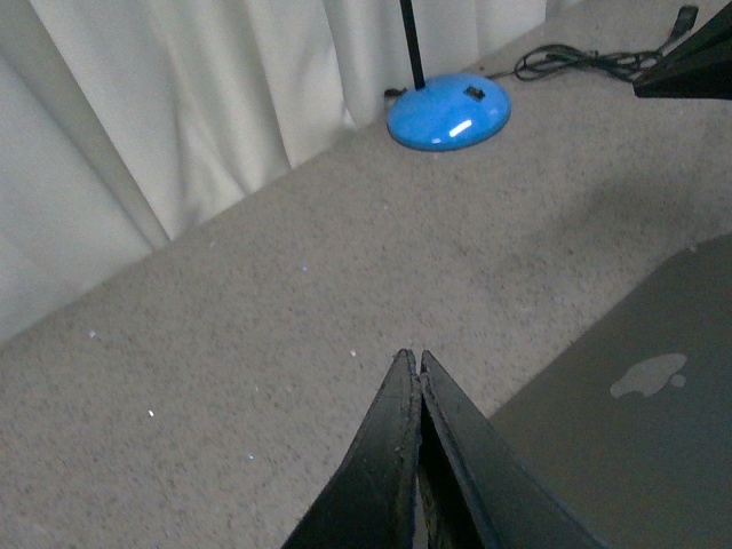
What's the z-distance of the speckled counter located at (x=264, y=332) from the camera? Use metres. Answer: That's 0.386 metres.
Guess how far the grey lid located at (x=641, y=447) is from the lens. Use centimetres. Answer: 26.1 centimetres or so.
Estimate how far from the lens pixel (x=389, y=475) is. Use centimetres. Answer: Approximately 6.4 centimetres.
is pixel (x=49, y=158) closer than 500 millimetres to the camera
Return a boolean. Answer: true
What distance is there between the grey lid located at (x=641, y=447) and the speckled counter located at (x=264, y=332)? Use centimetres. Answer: My estimate is 27.9 centimetres.
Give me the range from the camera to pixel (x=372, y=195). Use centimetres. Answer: It's roughly 48.1 centimetres from the lens.
